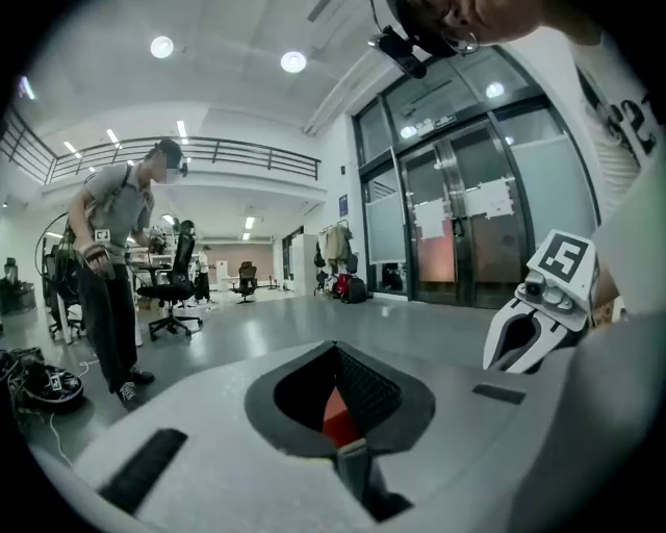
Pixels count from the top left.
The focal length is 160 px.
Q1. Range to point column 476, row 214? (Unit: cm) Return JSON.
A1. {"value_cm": 156.2}

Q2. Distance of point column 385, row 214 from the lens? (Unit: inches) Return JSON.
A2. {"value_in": 111.9}

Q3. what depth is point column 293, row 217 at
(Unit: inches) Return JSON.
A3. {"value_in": 213.8}

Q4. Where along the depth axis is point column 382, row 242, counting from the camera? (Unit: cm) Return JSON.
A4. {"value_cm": 295.6}

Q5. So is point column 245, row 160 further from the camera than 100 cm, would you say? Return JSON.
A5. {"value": true}

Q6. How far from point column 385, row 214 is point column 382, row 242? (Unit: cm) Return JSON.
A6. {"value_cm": 52.5}

